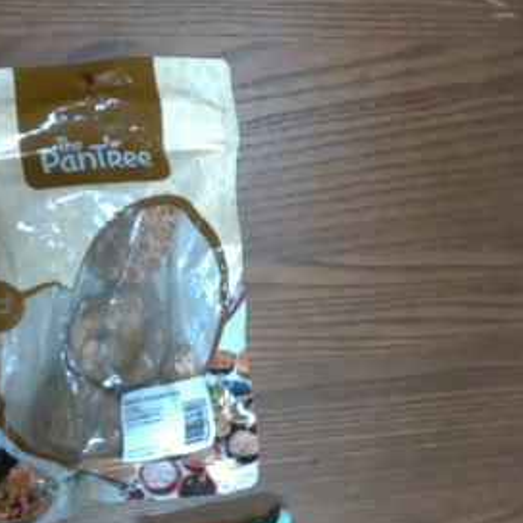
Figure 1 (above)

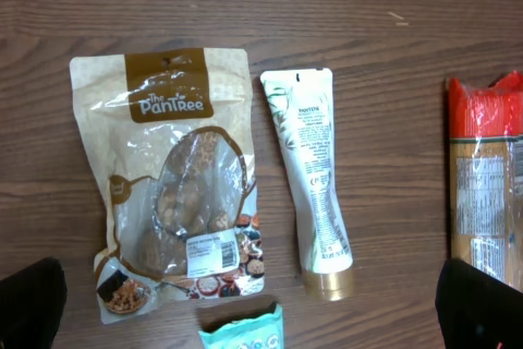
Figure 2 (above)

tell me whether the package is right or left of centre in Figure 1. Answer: left
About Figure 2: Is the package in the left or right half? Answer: left
